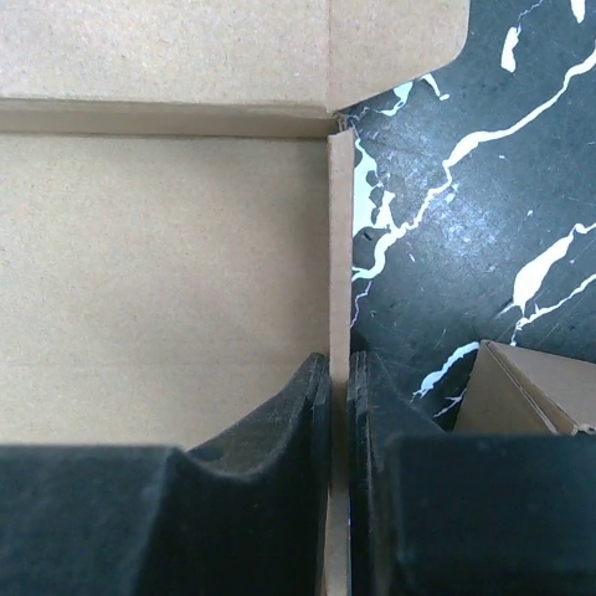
From the wrist camera, does the box near (523, 391) show up left or right of the gripper? right
